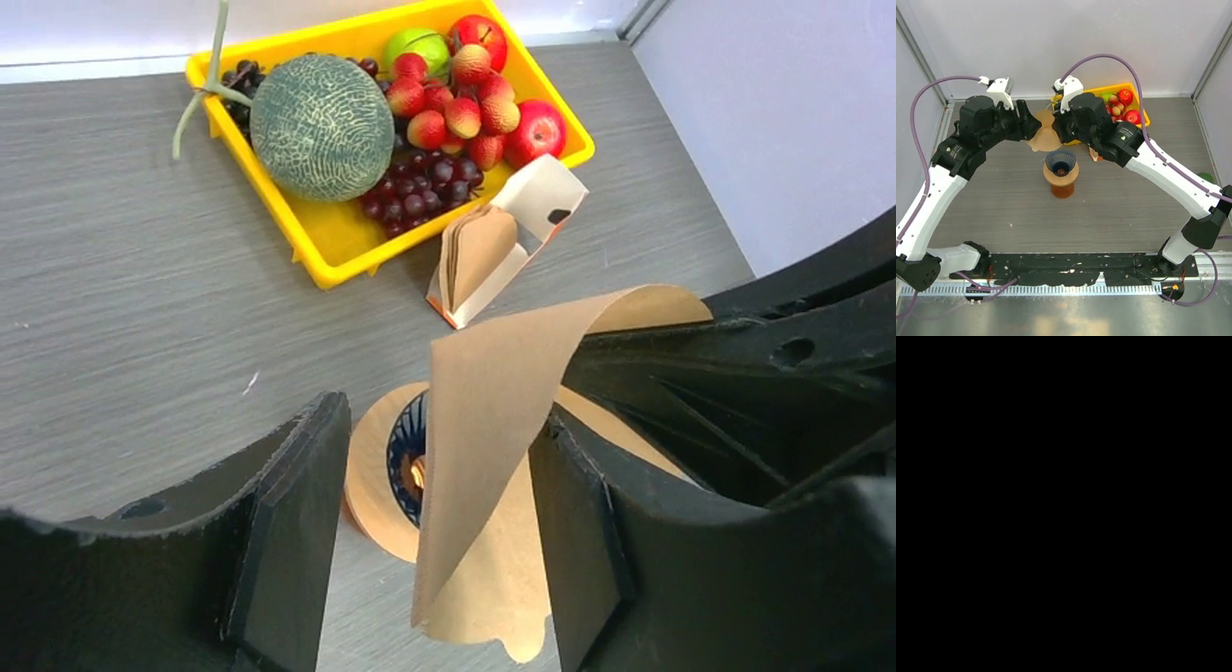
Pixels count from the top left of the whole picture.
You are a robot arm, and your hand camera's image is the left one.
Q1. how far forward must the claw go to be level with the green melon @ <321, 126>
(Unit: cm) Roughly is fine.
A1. 31 centimetres.

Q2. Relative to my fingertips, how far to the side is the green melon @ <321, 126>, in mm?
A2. Left by 92 millimetres.

